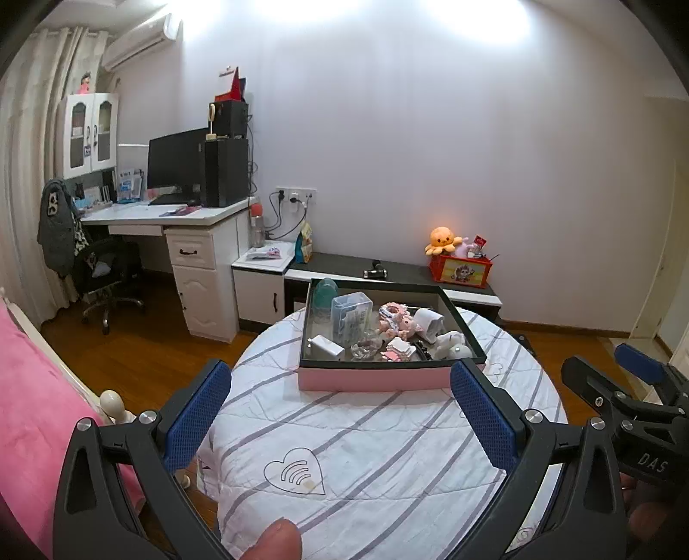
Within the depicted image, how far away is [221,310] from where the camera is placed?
4.261ft

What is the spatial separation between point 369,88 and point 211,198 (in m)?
1.04

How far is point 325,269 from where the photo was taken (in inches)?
55.89

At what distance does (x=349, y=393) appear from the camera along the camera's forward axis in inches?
13.85

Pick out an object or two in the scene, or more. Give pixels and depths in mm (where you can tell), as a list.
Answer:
- office chair (108,276)
- teal cup (324,295)
- white desk (190,224): 1082 mm
- white adapter (325,347): 378 mm
- clear plastic case (351,317)
- striped white cloth (379,452): 267 mm

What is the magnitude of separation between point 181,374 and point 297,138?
1437mm

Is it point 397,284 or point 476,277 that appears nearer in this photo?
point 397,284

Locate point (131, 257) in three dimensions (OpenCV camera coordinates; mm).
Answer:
(-1449, -179, 1445)

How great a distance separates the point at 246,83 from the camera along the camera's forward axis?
47.64 inches

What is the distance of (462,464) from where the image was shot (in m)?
0.24

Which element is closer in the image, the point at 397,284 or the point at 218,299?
the point at 397,284

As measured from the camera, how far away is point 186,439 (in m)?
0.07

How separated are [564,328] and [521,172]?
4.516 ft

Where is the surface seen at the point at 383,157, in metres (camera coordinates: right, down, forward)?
(0.251, -0.697, 1.347)

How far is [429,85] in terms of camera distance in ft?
3.63

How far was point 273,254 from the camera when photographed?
1.43 meters

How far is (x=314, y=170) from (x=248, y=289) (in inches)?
30.21
